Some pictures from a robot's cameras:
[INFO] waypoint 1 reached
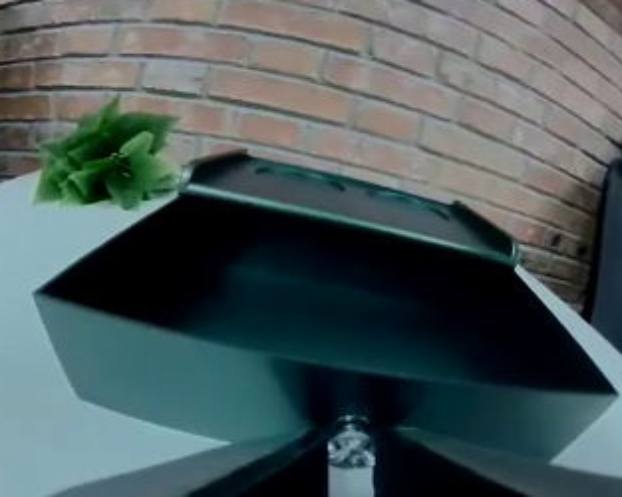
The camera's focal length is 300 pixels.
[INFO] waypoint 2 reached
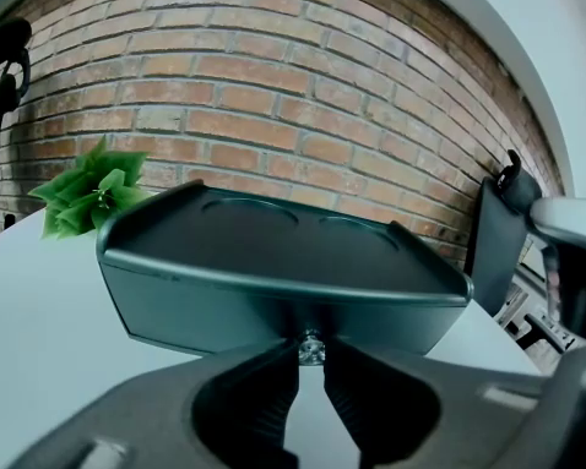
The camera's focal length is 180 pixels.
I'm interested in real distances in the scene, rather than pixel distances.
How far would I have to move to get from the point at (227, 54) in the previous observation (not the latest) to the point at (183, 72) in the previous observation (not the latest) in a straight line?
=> approx 77 millimetres
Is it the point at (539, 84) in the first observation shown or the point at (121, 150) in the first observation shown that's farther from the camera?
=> The point at (539, 84) in the first observation shown is the farther one.
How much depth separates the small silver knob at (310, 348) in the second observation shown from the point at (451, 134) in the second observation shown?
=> I'd say 285 millimetres.
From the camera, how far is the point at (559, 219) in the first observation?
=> Somewhere near 543 millimetres.
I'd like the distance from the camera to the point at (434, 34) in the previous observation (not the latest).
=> 428 millimetres, roughly.
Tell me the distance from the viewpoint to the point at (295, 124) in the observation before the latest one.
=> Estimated at 491 millimetres.
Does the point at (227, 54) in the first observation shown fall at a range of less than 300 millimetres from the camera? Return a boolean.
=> false
